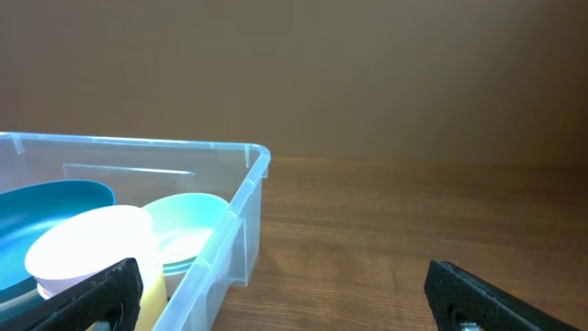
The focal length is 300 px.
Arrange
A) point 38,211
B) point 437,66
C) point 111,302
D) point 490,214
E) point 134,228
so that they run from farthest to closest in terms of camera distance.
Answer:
point 437,66
point 490,214
point 38,211
point 134,228
point 111,302

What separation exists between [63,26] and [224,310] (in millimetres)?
619

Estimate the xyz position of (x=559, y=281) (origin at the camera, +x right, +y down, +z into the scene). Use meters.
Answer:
(0.299, 0.131, 0.330)

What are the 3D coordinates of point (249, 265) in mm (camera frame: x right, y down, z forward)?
(-46, 111, 329)

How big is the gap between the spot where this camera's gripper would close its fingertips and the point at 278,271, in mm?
270

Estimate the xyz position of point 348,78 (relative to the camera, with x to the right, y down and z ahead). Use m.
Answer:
(0.107, -0.160, 0.557)

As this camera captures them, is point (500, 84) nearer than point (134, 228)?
No

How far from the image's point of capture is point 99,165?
391 mm

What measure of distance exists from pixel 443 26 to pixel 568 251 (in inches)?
14.89

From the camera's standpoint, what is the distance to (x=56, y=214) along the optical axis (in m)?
0.38

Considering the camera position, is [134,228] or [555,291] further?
[555,291]

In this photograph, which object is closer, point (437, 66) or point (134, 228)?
point (134, 228)

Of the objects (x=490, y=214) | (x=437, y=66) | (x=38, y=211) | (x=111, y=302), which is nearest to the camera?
(x=111, y=302)

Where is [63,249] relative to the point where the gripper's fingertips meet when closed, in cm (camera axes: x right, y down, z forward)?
(-15.1, 2.2, 10.1)

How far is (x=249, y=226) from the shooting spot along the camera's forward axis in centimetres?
29.5

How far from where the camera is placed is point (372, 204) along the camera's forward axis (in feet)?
1.55

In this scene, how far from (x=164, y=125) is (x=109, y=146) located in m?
0.28

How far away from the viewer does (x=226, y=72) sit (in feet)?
1.89

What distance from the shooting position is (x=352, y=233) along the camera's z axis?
16.07 inches

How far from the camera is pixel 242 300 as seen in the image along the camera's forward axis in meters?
0.31

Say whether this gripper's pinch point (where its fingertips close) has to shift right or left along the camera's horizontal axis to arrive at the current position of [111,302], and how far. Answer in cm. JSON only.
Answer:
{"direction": "left", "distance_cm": 4.7}

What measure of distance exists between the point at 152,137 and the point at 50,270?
0.52 metres

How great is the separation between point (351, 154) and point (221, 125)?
0.28 meters

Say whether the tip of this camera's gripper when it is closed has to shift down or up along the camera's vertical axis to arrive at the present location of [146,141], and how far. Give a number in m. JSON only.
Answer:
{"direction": "up", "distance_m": 0.064}

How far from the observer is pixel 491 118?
56.2 centimetres

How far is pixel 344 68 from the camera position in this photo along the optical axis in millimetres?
549

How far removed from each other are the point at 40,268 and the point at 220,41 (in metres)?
0.47
